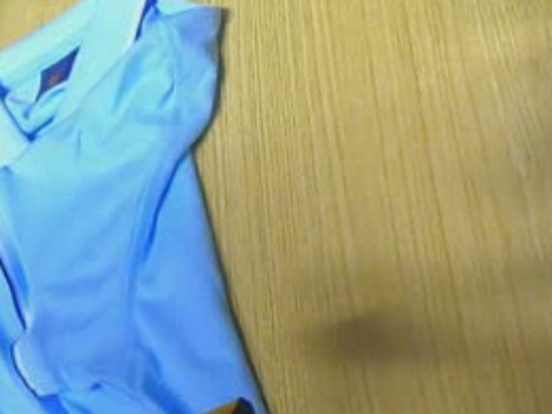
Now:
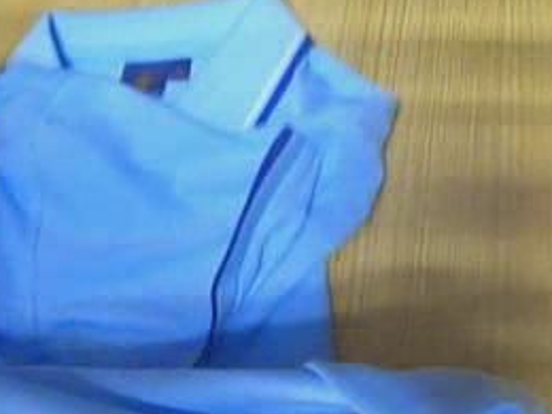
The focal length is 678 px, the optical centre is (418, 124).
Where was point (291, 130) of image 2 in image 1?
[133, 59]
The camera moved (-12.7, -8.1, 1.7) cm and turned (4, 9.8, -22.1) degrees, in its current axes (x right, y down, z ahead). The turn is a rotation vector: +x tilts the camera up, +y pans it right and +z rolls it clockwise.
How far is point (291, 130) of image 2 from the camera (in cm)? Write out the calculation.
Same point in image 1: (133, 59)
Lens distortion: too large to triangulate
Depth ≈ 30.9 cm
